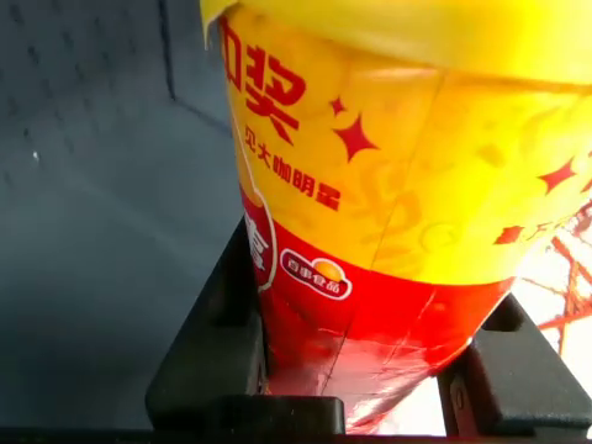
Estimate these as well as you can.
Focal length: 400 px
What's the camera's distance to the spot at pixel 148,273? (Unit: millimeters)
284 mm
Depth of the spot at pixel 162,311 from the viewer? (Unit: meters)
0.269 m
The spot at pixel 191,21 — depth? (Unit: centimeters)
36.7 cm
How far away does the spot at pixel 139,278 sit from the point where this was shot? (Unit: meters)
0.281 m
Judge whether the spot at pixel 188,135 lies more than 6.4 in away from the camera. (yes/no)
yes
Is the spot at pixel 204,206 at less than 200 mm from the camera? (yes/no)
no
